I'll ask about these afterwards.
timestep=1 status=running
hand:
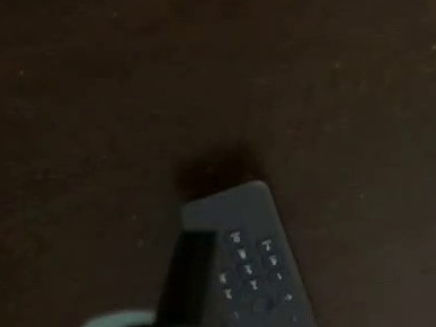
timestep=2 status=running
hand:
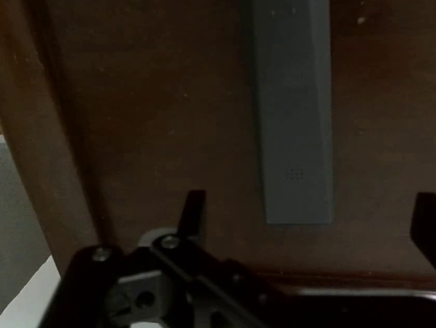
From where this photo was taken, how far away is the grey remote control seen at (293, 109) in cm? 20.8 centimeters.
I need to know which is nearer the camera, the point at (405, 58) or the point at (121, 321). The point at (121, 321).
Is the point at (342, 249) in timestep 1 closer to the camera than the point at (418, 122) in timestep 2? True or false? False.
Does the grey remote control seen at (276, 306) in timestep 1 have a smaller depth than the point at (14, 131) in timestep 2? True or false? False.
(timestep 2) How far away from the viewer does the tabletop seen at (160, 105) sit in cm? 25.3 centimeters.
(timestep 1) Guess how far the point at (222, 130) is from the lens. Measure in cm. 41.0 centimeters.
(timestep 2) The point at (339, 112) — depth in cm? 22.9 centimeters.
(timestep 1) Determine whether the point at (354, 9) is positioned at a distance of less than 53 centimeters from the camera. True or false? True.
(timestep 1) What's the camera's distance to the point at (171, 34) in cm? 39.2 centimeters.
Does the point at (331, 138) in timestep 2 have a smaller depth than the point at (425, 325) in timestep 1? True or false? True.
